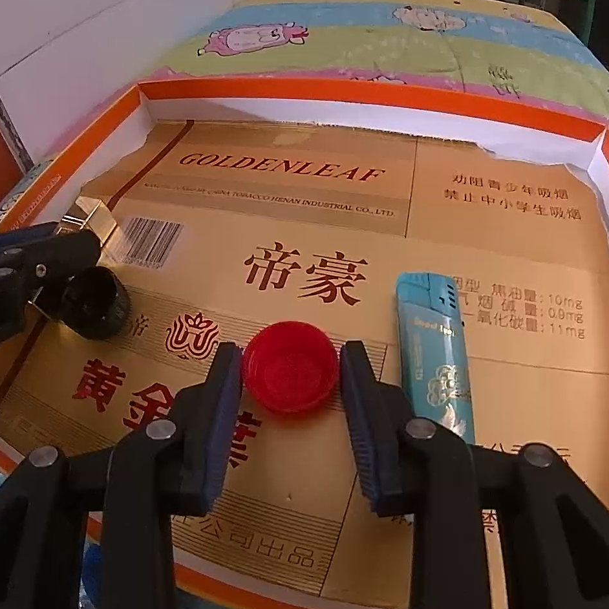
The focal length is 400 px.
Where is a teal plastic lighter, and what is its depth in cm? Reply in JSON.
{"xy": [434, 349], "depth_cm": 11.7}
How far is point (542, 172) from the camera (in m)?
0.185
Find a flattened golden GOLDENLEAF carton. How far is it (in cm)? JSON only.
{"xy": [428, 245], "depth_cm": 15.8}
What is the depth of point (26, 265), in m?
0.118
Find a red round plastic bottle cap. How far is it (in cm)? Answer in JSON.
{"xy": [290, 366], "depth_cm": 12.4}
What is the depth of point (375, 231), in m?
0.166
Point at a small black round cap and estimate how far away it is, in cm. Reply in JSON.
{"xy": [95, 304], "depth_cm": 14.9}
